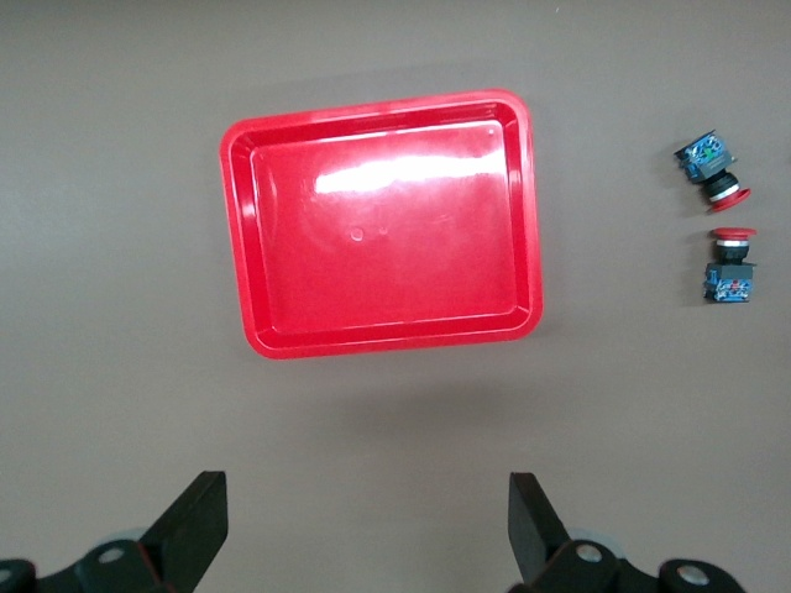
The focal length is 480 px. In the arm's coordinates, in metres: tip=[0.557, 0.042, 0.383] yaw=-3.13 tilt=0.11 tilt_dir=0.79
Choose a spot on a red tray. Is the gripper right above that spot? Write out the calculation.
Red tray: at (384, 224)
Where the gripper would land: (416, 300)
Offset right in the picture ≈ -0.034 m
Offset up in the picture ≈ 0.086 m
Picture right, in the arm's axes = (cos(yaw), sin(yaw)) = (cos(-3.13), sin(-3.13)) = (-1.000, -0.012)
Picture up, in the arm's axes = (-sin(yaw), cos(yaw)) = (0.012, -1.000)
Move = offset right * picture right + offset up * picture up = -0.034 * (-1.000, -0.012) + 0.086 * (0.012, -1.000) = (0.035, -0.086) m
New position = tip + move = (0.557, 0.042) + (0.035, -0.086) = (0.592, -0.044) m
Distance to move = sqrt(0.035^2 + (-0.086)^2) = 0.093 m
Lined up (within 0.02 m)? 0.093 >= 0.02, so no
